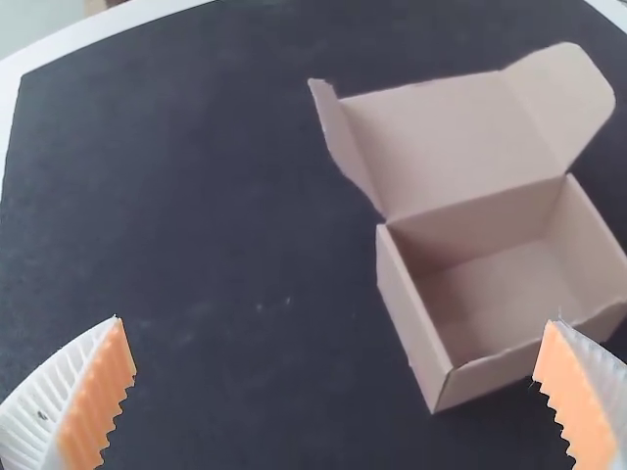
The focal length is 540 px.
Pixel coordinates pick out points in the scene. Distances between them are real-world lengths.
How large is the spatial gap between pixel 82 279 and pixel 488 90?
1.406ft

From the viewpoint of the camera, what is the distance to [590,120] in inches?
14.86

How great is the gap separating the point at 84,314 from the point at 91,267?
5.4 cm

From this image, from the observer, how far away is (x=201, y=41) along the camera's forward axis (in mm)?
735

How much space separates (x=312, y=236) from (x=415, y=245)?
0.376ft

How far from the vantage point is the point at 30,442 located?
0.08m

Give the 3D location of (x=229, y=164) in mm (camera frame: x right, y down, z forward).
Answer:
(-116, -87, 567)

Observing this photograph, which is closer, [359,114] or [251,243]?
[359,114]

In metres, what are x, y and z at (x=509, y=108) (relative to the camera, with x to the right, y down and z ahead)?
(0.153, -0.121, 0.446)

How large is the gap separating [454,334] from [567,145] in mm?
184

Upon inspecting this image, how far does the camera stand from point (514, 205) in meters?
0.42

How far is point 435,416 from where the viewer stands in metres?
0.39

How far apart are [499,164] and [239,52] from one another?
0.44 m

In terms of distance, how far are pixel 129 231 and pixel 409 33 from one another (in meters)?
0.47

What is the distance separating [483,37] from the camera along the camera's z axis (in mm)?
708

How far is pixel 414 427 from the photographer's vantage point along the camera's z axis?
0.39 metres

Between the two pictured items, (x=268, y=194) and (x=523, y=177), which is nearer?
(x=523, y=177)

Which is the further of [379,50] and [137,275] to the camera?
[379,50]

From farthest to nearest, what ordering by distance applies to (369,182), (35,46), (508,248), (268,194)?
(35,46), (268,194), (508,248), (369,182)

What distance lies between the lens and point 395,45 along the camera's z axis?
0.70m

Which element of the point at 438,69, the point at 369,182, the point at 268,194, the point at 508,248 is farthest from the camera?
the point at 438,69

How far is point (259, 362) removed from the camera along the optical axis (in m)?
0.43

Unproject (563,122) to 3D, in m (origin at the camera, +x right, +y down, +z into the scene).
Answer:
(0.188, -0.102, 0.405)
